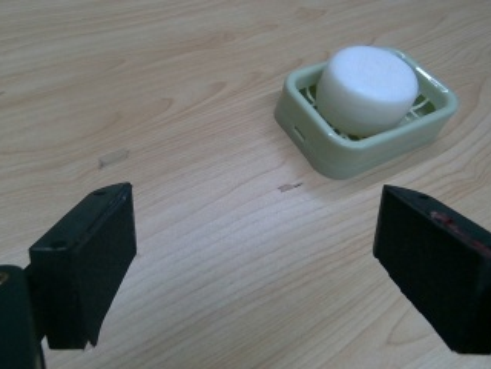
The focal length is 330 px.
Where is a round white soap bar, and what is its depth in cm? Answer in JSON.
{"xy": [367, 88], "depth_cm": 21.8}
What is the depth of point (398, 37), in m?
0.352
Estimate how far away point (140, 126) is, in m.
0.252
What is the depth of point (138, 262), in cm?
19.5
